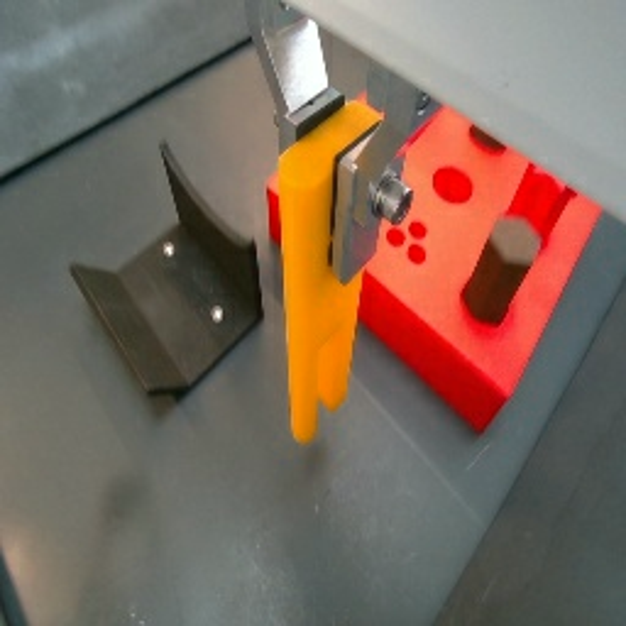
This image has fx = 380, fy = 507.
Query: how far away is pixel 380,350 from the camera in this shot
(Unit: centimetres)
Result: 32.3 centimetres
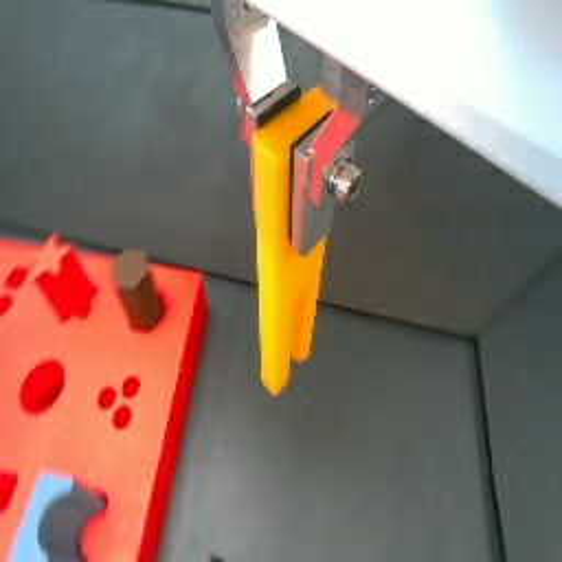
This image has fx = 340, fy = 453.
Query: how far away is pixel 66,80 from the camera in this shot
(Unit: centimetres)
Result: 38.5 centimetres
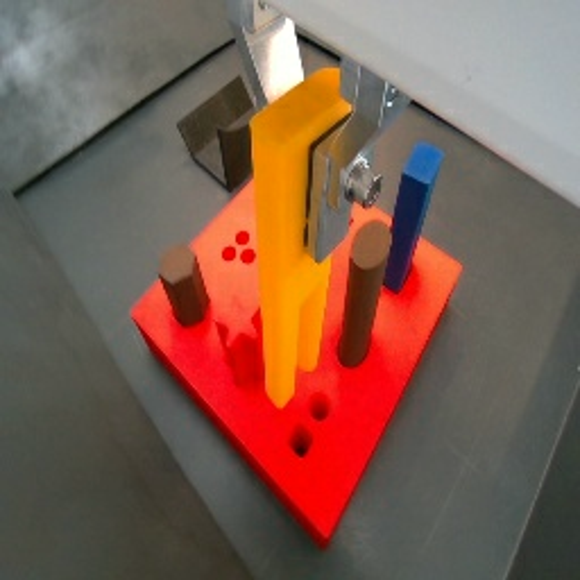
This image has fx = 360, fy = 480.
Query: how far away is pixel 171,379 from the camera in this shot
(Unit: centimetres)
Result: 35.8 centimetres
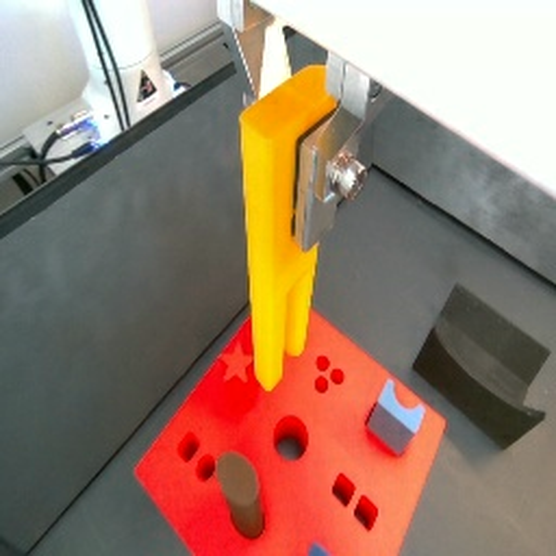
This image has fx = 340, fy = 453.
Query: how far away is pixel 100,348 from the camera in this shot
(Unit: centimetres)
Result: 37.9 centimetres
